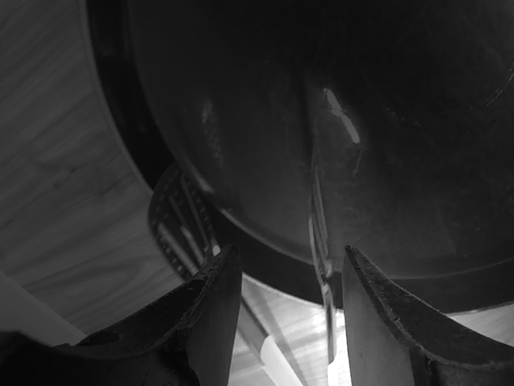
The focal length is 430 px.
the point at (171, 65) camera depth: 20.6 cm
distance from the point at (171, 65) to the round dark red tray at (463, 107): 14.0 cm
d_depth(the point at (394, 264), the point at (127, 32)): 6.6 cm
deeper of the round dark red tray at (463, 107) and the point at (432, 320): the round dark red tray at (463, 107)
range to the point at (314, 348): 31.8 cm
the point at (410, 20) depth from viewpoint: 18.4 cm
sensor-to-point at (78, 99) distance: 22.3 cm
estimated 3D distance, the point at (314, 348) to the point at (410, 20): 23.4 cm
